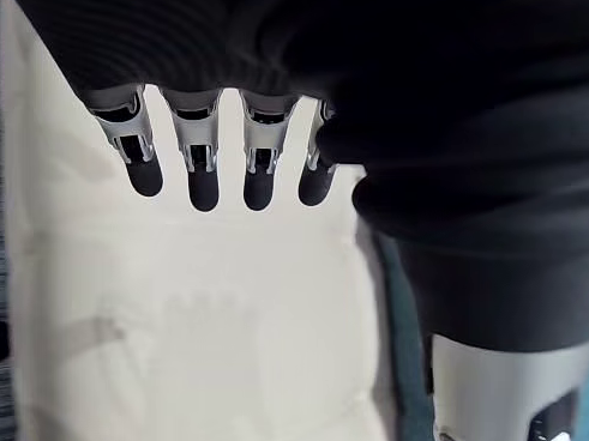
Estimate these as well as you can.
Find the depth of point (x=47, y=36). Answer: About 7.9 centimeters
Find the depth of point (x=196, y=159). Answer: About 15.0 centimeters
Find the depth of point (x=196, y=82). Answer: About 9.1 centimeters
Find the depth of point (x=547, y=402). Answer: About 6.9 centimeters
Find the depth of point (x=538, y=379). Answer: About 6.7 centimeters
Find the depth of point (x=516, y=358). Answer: About 6.6 centimeters
